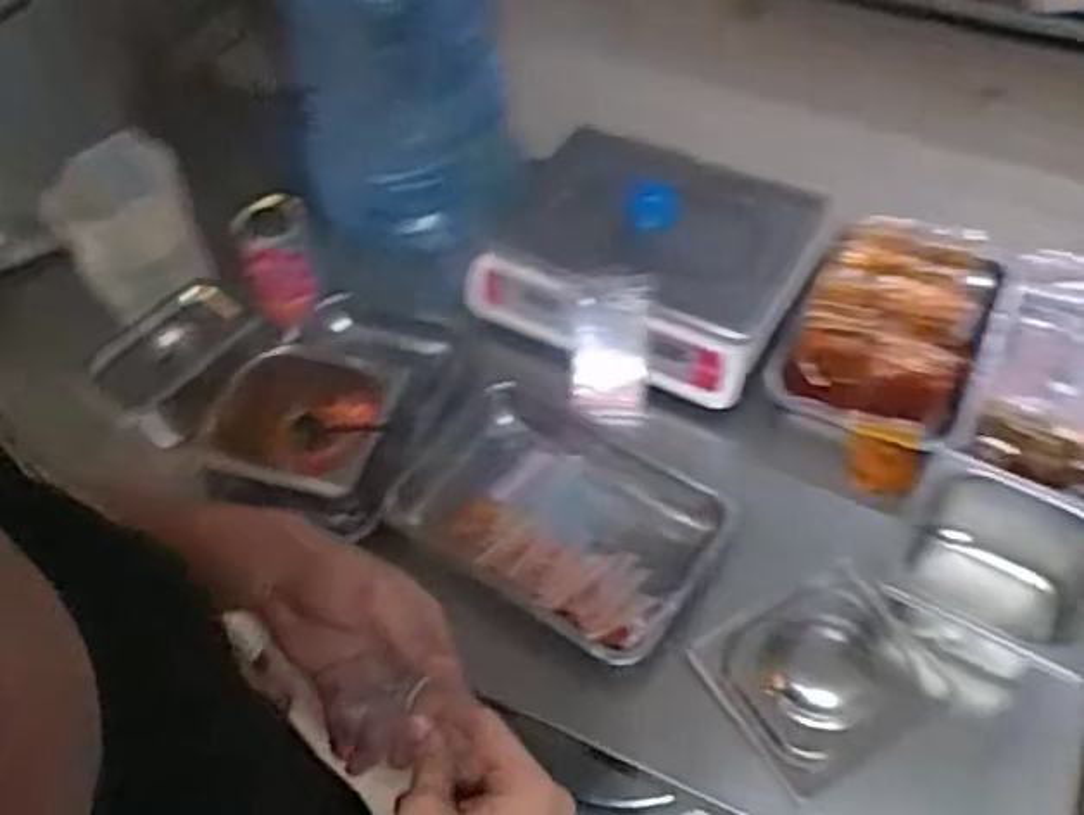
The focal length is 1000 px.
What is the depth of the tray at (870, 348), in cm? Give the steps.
Endpoints: (913, 220), (839, 433)
True size ≈ 24.1 cm
Apparent size = √((913 − 839)² + (433 − 220)²) = 225 px
Distance from the camera = focal length × true size / apparent size = 1000 × 24.1 / 225 = 107.1 cm
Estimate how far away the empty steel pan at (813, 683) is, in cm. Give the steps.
Endpoints: (740, 729), (898, 620)
True size ≈ 16.7 cm
Apparent size = √((898 − 740)² + (729 − 620)²) = 192 px
Distance from the camera = focal length × true size / apparent size = 1000 × 16.7 / 192 = 87.0 cm
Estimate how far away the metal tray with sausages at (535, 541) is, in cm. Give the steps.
Endpoints: (438, 435), (688, 597)
True size ≈ 28.8 cm
Apparent size = √((688 − 438)² + (597 − 435)²) = 298 px
Distance from the camera = focal length × true size / apparent size = 1000 × 28.8 / 298 = 96.6 cm
